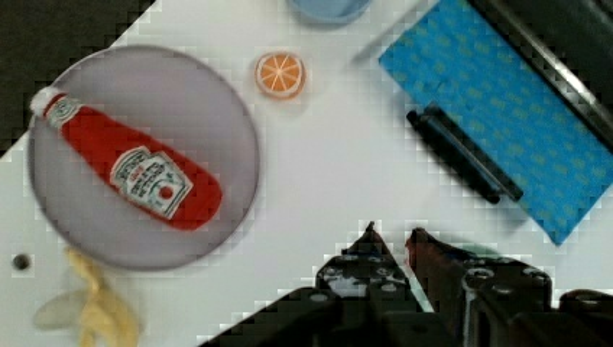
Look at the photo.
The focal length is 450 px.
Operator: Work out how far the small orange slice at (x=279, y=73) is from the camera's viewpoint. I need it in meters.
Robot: Approximately 0.52 m
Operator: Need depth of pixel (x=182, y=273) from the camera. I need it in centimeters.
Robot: Approximately 54 cm
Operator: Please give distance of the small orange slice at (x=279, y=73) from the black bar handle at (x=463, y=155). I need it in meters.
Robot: Approximately 0.23 m
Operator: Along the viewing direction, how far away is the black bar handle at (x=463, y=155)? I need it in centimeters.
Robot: Approximately 52 cm
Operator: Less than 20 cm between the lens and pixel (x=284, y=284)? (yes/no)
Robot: No
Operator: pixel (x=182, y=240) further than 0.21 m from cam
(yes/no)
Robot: Yes
